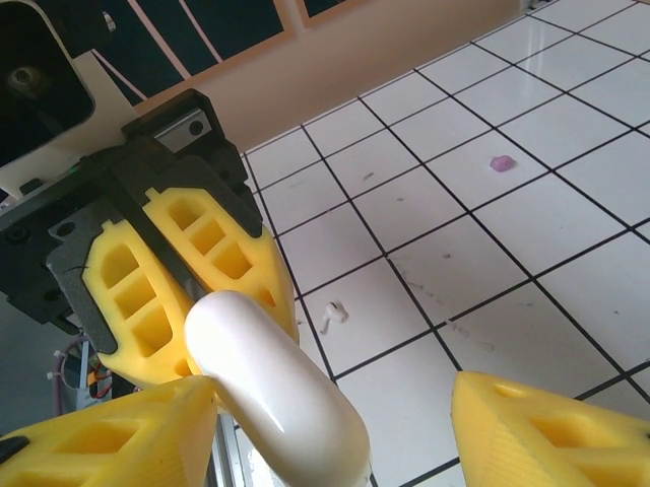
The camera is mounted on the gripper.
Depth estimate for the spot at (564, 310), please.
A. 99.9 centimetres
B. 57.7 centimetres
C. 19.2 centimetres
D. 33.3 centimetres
D.
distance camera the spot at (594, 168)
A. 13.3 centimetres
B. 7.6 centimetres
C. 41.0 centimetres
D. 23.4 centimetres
C.
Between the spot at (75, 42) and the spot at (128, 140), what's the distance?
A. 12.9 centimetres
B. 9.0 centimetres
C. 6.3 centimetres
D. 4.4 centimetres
D.
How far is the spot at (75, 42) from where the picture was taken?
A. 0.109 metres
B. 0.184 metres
A.
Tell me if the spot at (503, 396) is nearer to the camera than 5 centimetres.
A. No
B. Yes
A.
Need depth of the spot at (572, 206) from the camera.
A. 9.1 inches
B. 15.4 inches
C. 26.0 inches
B.
